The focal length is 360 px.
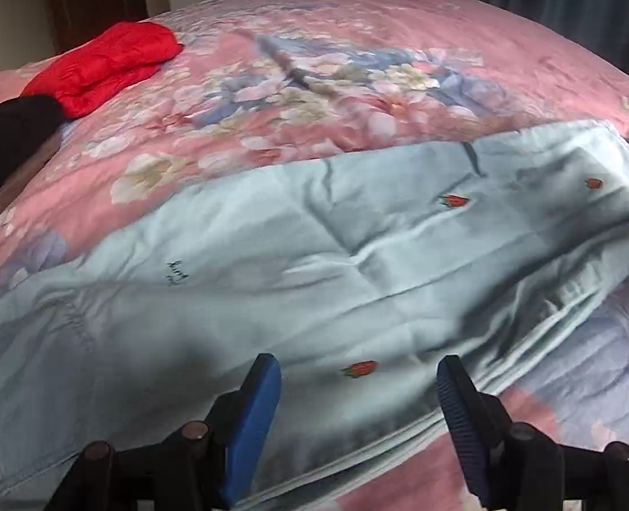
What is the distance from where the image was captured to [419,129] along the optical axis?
1.017 ft

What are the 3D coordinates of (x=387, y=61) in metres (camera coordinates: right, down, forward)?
(0.092, -0.266, 0.424)

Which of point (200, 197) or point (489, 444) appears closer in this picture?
point (489, 444)

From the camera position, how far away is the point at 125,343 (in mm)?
162

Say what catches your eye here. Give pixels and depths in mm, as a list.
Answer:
- pale blue pants (304, 254): 206 mm
- pink floral bed (362, 47): 463 mm

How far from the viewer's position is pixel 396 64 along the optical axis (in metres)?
0.42

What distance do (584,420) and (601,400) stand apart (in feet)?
0.06

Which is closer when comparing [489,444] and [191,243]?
[489,444]

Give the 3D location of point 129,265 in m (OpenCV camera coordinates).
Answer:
(-0.116, 0.005, 0.200)

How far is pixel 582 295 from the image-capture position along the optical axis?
160mm

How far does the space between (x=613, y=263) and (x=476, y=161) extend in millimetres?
132

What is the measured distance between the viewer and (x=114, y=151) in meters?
0.32

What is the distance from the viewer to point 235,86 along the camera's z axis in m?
0.40

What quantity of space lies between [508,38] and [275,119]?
0.56 metres

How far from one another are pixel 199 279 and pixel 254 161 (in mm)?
128

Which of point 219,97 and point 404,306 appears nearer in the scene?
point 404,306

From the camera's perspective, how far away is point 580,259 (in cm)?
18.3

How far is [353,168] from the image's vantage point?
238mm
